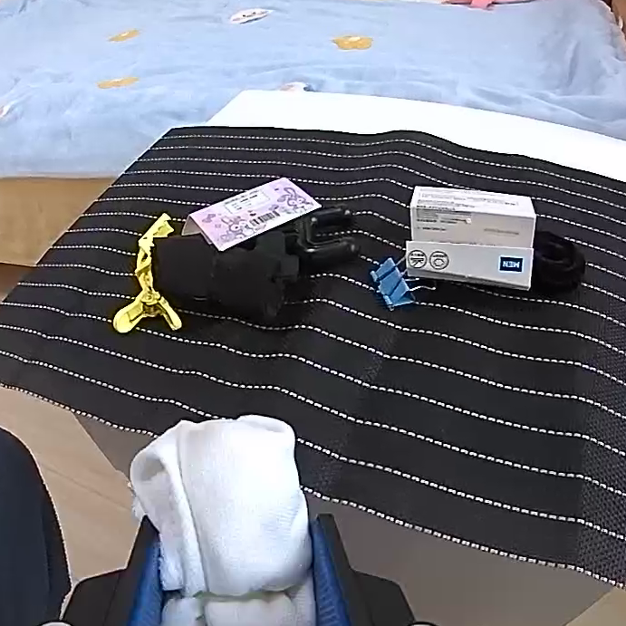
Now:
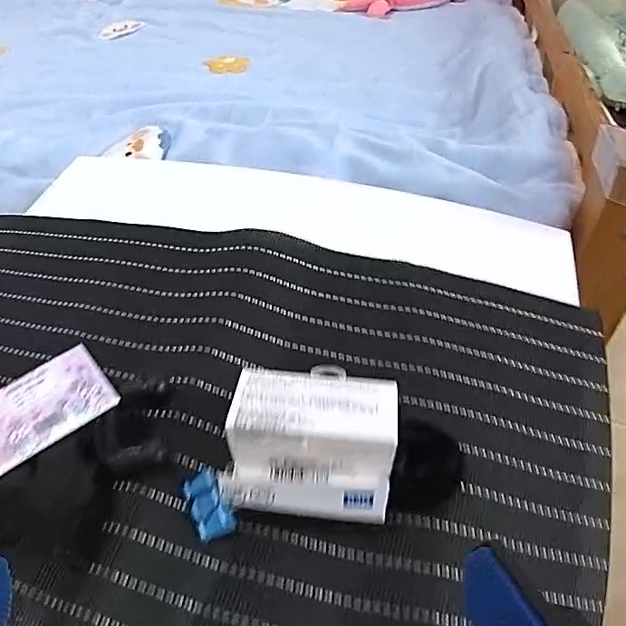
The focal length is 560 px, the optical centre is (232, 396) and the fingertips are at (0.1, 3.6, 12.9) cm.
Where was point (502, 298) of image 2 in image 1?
[602, 182]
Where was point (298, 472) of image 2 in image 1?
[464, 245]
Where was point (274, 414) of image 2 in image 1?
[444, 202]
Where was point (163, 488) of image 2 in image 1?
[353, 276]
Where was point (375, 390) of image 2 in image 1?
[517, 198]
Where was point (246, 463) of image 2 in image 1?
[425, 240]
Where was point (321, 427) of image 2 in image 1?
[481, 209]
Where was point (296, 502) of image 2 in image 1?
[464, 268]
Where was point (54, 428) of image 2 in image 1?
[269, 221]
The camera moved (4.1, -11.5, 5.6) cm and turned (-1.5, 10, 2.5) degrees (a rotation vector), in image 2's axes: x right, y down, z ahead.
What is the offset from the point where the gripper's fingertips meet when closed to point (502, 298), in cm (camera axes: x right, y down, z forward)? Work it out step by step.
Match in image 1: (602, 182)
Lens distortion: too large to triangulate
Estimated depth ≈ 29.6 cm
Right of the camera ≈ 15.7 cm
Down from the camera ≈ -5.7 cm
Offset = (right, down, depth) − fingertips = (15.7, -5.7, 29.6) − (0.1, 3.6, 12.9) = (15.6, -9.3, 16.7) cm
Would the fingertips close on that exact spot? no
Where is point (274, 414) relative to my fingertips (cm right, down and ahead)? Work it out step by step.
Match in image 1: (444, 202)
Lens distortion: too large to triangulate
Estimated depth ≈ 21.4 cm
Right of the camera = (x − centre x) × depth / focal length = (274 − 232) × 21.4 / 560 = 1.6 cm
Down from the camera = (y − centre y) × depth / focal length = (414 − 396) × 21.4 / 560 = 0.7 cm
Offset = (right, down, depth) − fingertips = (1.6, 0.7, 21.4) − (0.1, 3.6, 12.9) = (1.5, -2.9, 8.5) cm
Would the fingertips close on that exact spot? no
